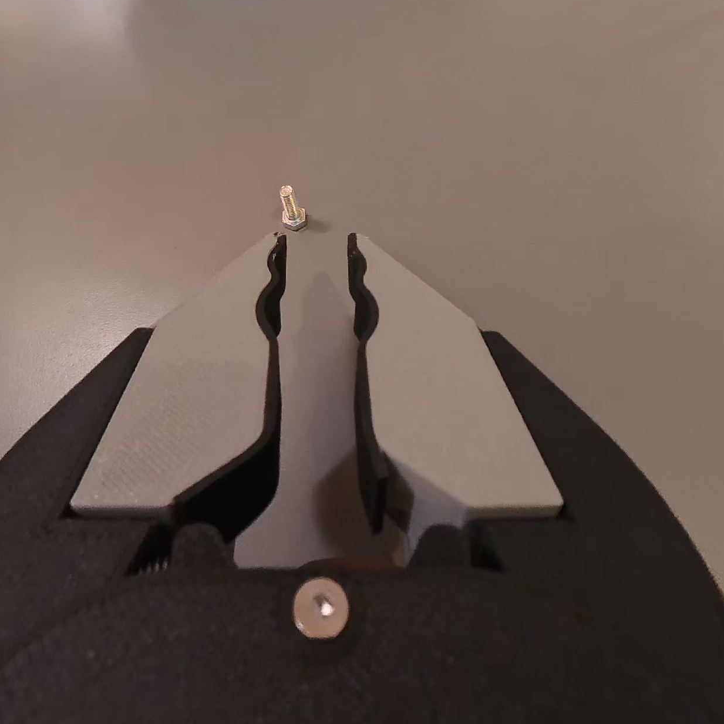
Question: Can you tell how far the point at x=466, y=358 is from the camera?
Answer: Looks like 9.1 cm.

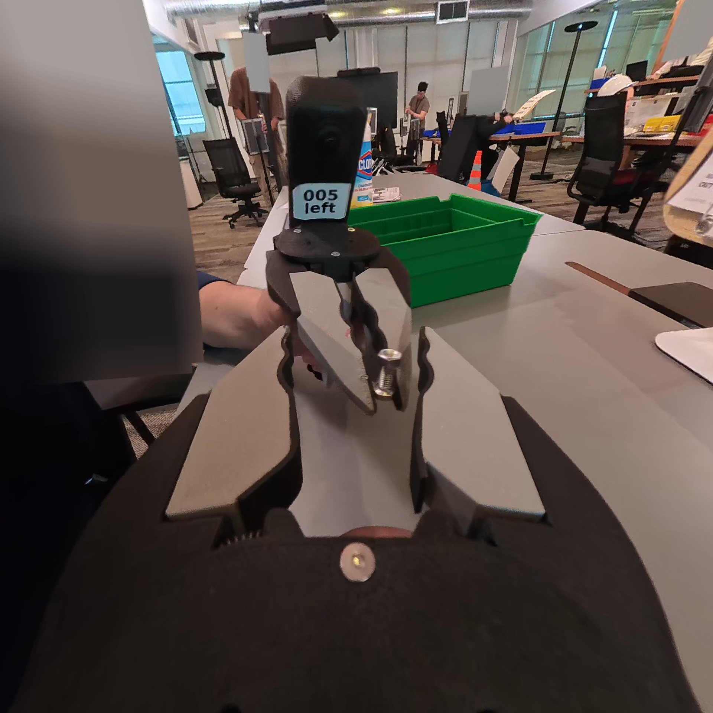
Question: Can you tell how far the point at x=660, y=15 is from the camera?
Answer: Looks like 477.2 cm.

